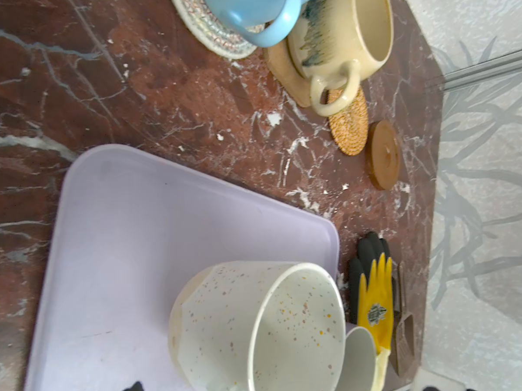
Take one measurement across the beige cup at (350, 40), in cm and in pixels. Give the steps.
True size ≈ 11.4 cm
Endpoints: (294, 65), (392, 23)
Size in the image = sqrt((392 - 294)^2 + (65 - 23)^2) = 107 px
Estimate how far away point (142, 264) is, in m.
0.225
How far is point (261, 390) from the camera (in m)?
0.205
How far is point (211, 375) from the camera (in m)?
0.162
